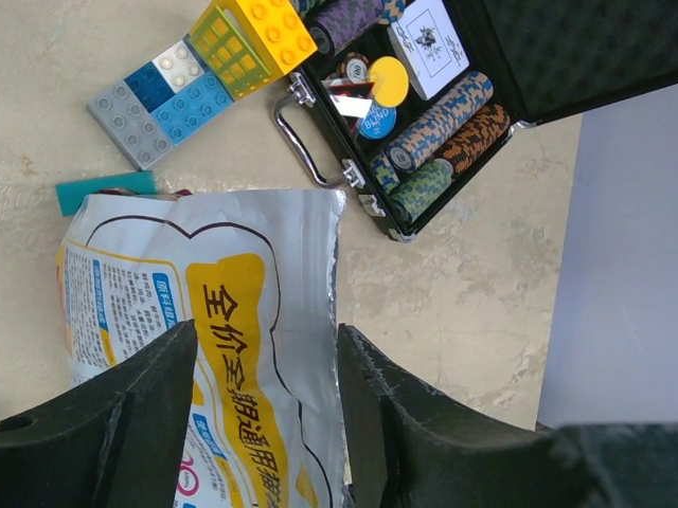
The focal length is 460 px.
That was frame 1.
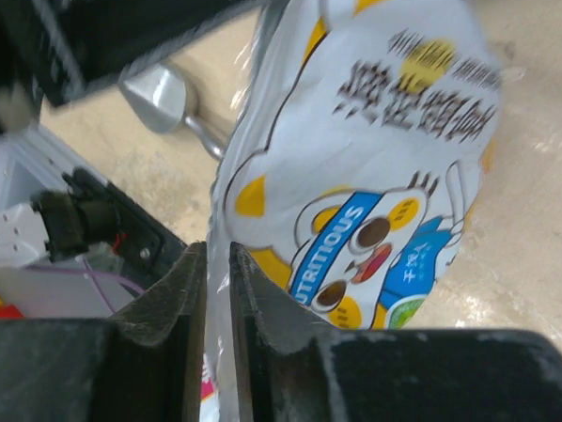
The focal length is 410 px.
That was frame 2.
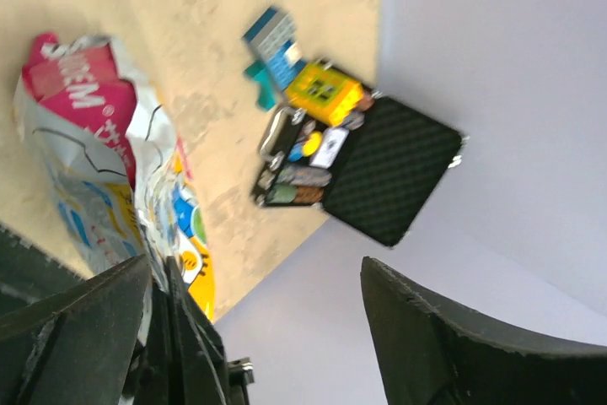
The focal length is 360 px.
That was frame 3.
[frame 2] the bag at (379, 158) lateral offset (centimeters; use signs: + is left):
-7.7
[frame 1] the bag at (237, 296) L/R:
left
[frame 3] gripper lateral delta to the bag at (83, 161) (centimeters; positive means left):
+12.1
